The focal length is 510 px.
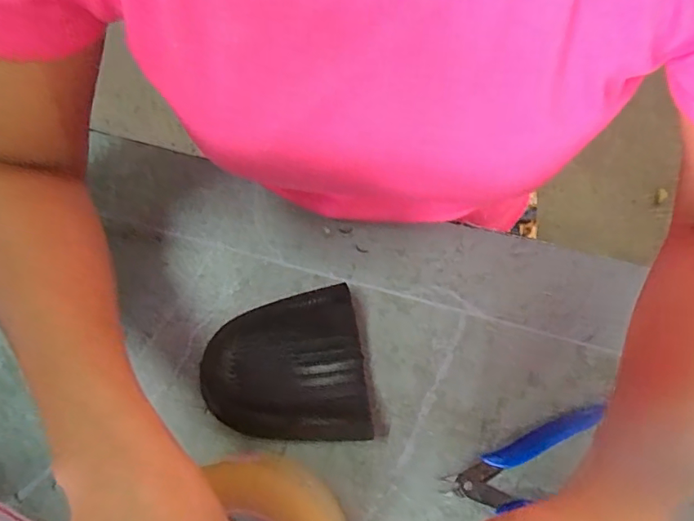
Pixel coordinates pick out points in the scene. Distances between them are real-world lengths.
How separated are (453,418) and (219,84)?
251 millimetres

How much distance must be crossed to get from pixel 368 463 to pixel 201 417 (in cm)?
11.6

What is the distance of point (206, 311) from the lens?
36.8 centimetres

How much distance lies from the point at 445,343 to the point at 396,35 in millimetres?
219

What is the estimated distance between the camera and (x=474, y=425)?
0.343 meters

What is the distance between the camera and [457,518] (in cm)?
33.7

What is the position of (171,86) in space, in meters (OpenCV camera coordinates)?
(-0.087, -0.086, 0.253)

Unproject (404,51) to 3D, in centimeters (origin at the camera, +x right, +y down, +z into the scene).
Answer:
(2.3, -8.4, 20.6)

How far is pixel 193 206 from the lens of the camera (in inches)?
15.20

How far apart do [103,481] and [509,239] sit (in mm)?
295

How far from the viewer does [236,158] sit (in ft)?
0.942

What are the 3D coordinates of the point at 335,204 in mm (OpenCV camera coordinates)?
(-7, -36, 335)

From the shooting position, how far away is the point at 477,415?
0.345 meters

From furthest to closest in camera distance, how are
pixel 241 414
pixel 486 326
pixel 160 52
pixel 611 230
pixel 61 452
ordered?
1. pixel 611 230
2. pixel 486 326
3. pixel 241 414
4. pixel 160 52
5. pixel 61 452

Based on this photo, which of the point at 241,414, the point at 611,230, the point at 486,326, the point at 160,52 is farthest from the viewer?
the point at 611,230

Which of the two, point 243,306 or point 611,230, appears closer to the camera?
point 243,306

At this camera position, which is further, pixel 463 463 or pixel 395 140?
pixel 463 463

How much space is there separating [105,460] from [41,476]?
0.190 metres

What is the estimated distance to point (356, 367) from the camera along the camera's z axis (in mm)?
336

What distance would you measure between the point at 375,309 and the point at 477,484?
0.130 m

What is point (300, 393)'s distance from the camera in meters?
0.332

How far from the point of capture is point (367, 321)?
1.189 ft
